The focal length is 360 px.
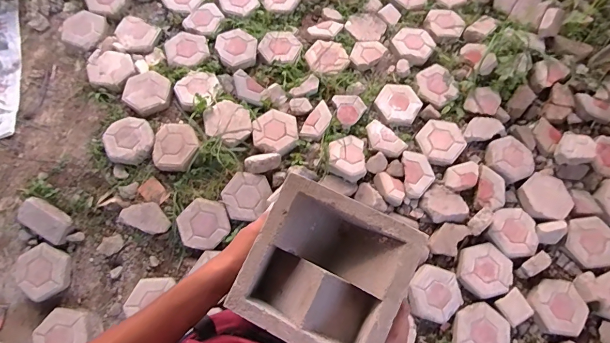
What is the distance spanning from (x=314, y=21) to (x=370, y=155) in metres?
0.79

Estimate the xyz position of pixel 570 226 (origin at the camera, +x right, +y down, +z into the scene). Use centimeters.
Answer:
(111.3, 23.1, 150.6)

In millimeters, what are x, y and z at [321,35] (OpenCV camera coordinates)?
(85, -688, 1814)

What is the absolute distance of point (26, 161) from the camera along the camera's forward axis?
148.5cm

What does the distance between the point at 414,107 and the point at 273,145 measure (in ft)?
2.23

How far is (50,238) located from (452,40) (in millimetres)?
2006

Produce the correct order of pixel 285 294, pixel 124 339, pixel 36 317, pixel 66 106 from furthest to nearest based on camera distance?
pixel 66 106, pixel 36 317, pixel 285 294, pixel 124 339

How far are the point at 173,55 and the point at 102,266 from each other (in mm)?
978

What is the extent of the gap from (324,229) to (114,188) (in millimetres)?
1247

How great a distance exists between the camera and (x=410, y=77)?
1.76m

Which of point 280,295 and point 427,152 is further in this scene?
point 427,152

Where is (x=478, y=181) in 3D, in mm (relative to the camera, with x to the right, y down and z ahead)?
(752, 44, 1553)

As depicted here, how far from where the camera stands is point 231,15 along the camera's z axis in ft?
5.89

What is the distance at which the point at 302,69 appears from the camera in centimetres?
172.1

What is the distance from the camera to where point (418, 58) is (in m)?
1.78

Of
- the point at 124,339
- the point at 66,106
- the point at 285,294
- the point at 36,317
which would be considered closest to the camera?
the point at 124,339

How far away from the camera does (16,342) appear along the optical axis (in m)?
1.37

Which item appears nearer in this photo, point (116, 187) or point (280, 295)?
point (280, 295)

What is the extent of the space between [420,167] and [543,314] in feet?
2.40

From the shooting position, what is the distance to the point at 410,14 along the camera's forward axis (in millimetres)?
1892

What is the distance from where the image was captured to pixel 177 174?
1.50 metres

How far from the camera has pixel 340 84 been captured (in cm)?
169.3

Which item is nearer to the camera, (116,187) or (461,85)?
(116,187)
